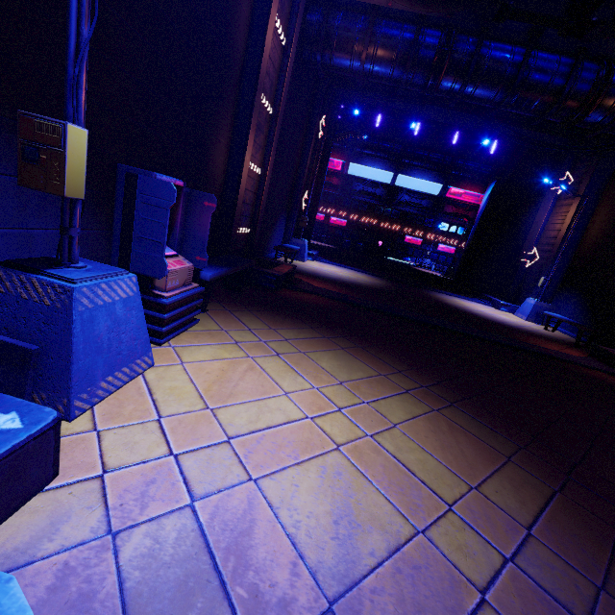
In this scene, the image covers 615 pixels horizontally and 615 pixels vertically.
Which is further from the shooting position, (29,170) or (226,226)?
(226,226)

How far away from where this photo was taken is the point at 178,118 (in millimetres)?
5133

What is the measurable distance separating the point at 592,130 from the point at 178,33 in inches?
552

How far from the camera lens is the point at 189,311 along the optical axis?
4355 mm

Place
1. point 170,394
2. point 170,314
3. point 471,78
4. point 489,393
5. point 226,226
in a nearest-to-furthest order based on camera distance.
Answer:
1. point 170,394
2. point 170,314
3. point 489,393
4. point 226,226
5. point 471,78

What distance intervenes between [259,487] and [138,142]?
15.6 ft

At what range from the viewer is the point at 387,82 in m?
11.2

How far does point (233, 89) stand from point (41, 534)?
25.6 ft

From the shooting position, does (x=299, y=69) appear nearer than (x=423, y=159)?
Yes

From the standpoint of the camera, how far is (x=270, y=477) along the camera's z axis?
232 centimetres

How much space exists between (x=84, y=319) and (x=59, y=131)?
1.32 m

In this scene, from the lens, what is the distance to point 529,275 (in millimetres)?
16500

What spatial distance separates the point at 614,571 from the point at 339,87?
1971 cm

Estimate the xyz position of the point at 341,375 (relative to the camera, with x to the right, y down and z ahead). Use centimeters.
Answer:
(47, 94, 425)

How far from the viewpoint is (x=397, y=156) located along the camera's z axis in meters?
30.7

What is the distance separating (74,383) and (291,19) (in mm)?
10368

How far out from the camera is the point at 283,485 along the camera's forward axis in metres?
2.28

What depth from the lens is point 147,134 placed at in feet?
14.9

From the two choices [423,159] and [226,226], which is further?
[423,159]

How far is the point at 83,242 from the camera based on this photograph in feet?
12.9

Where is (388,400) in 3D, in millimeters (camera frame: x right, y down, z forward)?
(1030, 1177, 3902)

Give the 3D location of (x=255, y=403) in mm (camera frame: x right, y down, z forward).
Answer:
(-538, 983, 3160)

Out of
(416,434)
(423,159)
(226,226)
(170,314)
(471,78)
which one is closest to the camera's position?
(416,434)
